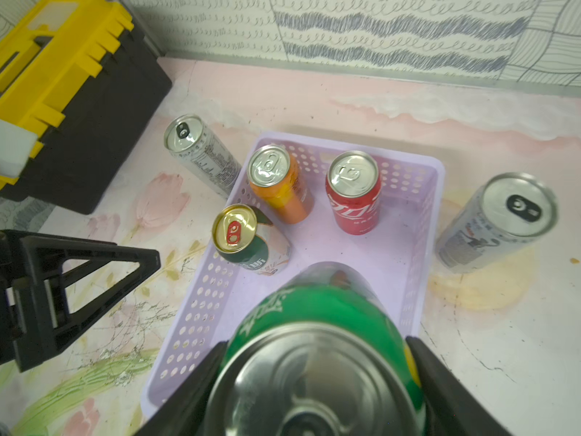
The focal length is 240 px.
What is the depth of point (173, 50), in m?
0.649
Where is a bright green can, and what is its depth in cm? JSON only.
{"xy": [316, 324], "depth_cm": 6.4}
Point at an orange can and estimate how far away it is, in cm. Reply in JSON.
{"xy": [277, 182], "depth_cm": 28.2}
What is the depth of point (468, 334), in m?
0.291
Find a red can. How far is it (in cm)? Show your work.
Location: (352, 184)
Opposite edges: (328, 196), (380, 189)
Apparent size = sqrt((380 - 328)^2 + (196 - 189)^2) = 52 px
Real size ≈ 5.7 cm
Distance = focal length * real size / apparent size = 240 * 5.7 / 52 = 26.3 cm
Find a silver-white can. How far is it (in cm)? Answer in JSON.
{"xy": [509, 212], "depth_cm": 19.5}
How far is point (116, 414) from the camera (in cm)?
33.5
